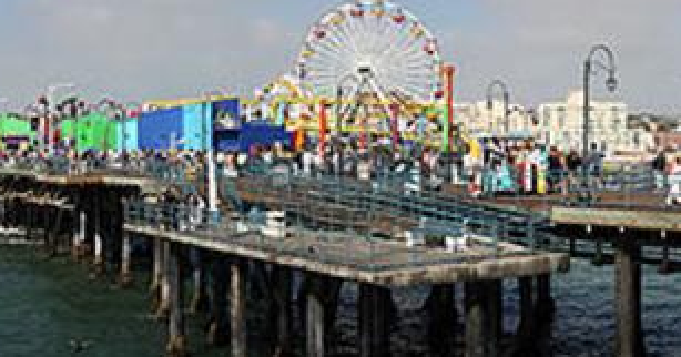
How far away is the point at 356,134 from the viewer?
61793 millimetres

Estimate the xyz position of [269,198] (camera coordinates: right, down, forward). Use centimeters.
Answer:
(-199, 56, 2962)

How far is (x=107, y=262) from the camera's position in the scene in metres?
43.4

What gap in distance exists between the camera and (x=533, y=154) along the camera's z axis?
2934 centimetres

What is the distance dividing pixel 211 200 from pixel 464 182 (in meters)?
11.2

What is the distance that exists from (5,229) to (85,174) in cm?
2229

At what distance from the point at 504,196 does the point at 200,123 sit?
1087 cm

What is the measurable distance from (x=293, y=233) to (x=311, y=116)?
39567mm

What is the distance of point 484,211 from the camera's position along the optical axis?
2258 centimetres

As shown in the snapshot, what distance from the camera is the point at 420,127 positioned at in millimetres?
59521

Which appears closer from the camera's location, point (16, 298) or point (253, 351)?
point (253, 351)

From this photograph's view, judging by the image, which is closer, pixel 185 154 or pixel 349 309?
pixel 349 309

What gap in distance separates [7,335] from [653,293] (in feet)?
75.4

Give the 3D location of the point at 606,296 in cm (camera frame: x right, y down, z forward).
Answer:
(972, 430, 3891)

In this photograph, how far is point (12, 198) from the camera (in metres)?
59.5

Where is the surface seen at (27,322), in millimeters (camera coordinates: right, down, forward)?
(-9884, 4556, 33133)

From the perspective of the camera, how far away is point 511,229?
21.3 metres

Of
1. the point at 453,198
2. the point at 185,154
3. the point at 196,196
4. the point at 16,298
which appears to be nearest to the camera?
the point at 453,198

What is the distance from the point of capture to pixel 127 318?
33286 millimetres

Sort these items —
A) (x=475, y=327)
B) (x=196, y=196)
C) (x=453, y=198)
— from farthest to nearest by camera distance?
1. (x=196, y=196)
2. (x=453, y=198)
3. (x=475, y=327)

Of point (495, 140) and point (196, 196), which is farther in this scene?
point (495, 140)

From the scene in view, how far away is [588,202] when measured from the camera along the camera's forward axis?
2092cm

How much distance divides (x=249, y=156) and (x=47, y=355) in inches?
794
